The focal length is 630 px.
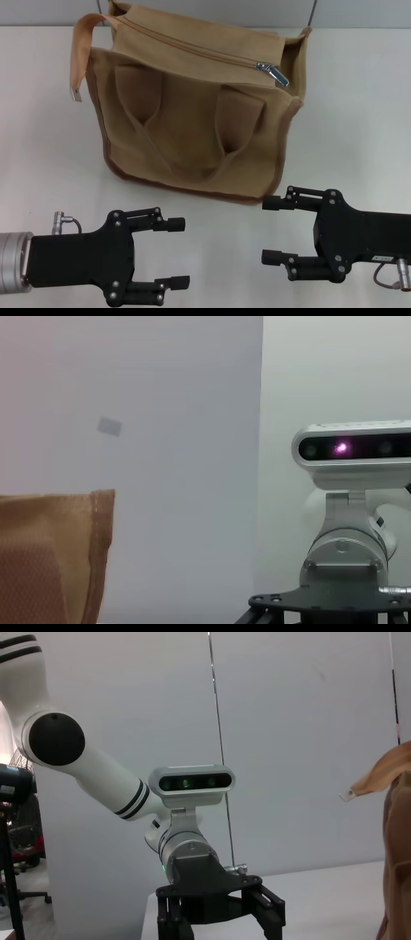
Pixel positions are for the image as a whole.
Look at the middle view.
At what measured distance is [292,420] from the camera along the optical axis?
2.00 m

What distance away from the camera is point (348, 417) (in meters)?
1.99

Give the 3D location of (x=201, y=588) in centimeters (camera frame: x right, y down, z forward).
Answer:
(-0.6, 16.1, 85.0)

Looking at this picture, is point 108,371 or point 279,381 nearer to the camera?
point 108,371

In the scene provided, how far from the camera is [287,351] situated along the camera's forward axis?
1986 millimetres

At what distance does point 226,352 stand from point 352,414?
1.24 meters

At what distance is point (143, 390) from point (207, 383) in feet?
0.28

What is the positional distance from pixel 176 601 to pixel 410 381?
1.37 m

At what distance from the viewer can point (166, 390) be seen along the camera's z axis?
0.84 metres

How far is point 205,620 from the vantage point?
2.782 feet

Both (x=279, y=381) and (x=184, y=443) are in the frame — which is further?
(x=279, y=381)

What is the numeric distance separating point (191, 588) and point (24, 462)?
28.0 cm

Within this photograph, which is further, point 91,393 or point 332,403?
point 332,403

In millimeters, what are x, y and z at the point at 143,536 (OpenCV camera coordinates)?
(-84, 89, 856)

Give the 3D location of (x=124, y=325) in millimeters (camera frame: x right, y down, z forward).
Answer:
(-104, -186, 841)

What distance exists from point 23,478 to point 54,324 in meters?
0.21

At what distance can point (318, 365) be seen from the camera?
1977 mm

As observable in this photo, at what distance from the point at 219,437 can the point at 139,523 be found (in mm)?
157

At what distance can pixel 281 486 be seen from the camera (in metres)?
2.01

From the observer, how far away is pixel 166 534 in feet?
2.79

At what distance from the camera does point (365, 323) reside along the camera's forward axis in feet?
6.42
